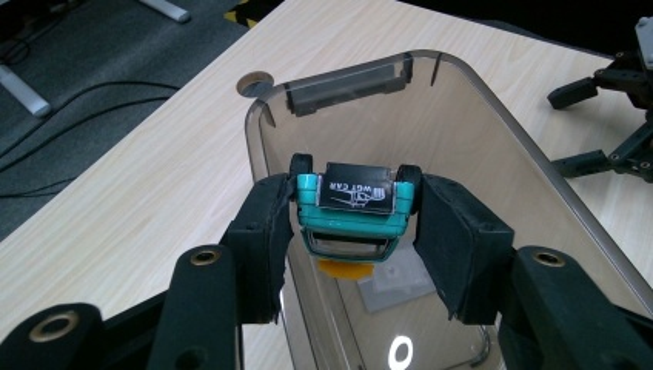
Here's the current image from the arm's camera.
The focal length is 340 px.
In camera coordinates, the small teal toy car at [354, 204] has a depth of 9.9cm.
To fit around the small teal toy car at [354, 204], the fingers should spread 3.5cm.
